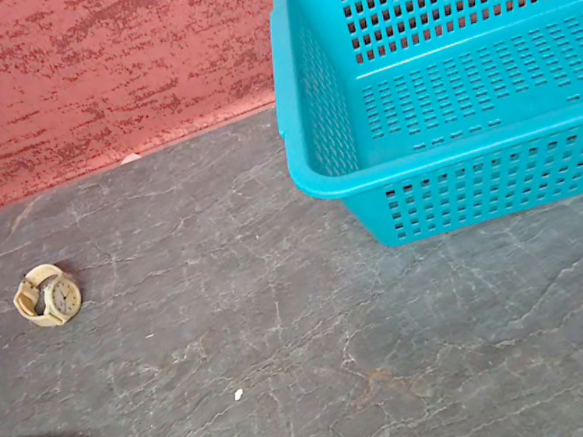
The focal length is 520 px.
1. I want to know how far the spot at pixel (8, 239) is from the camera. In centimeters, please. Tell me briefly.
From where the picture was taken, the spot at pixel (8, 239) is about 55.2 cm away.
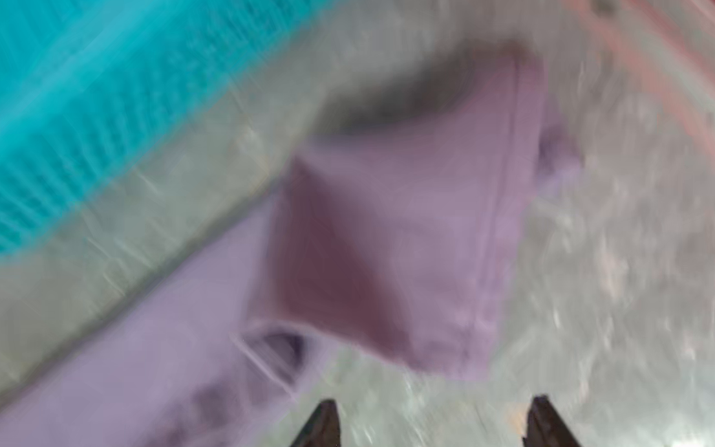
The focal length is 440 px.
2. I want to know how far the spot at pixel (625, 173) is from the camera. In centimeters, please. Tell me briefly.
From where the picture was taken, the spot at pixel (625, 173) is about 18.8 cm away.
